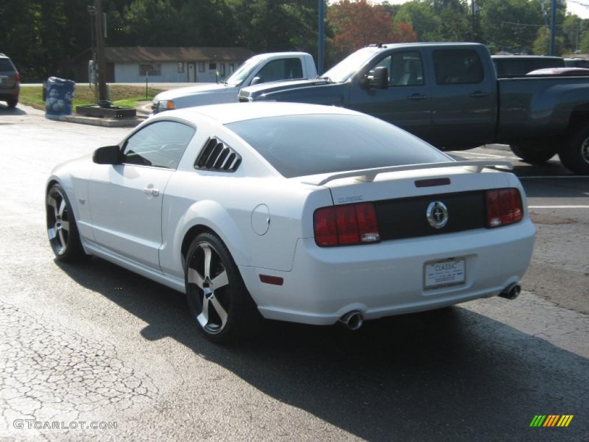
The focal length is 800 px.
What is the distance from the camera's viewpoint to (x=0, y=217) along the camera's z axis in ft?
31.1

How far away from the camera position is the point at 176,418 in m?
4.04

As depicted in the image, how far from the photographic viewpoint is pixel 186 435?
384 cm

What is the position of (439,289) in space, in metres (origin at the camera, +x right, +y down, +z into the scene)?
(0.86, 0.40, 4.69)

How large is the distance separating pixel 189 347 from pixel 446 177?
6.38ft

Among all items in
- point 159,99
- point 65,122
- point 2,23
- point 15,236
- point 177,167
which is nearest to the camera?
point 177,167

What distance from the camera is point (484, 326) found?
556cm

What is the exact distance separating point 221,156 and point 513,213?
1.95 meters

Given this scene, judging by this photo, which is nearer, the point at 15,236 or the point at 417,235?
the point at 417,235

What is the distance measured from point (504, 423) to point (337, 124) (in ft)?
8.54

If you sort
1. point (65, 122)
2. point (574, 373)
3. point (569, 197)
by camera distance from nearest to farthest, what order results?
point (574, 373) < point (569, 197) < point (65, 122)

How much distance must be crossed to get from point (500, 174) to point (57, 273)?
3934 millimetres

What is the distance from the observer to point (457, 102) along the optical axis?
517 inches

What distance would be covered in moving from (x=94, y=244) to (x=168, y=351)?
2.03 metres

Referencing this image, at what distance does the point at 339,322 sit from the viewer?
459 cm

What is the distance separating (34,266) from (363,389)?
3902 mm

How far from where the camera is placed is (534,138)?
1345 cm

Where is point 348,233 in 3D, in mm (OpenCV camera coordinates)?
(307, 73, 4492)

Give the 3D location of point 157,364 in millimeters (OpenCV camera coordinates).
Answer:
(-826, 864, 4797)

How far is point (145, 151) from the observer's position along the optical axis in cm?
624

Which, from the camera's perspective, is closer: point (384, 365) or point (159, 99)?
point (384, 365)

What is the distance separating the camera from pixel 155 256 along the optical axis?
5766mm

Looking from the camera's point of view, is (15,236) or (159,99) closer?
(15,236)
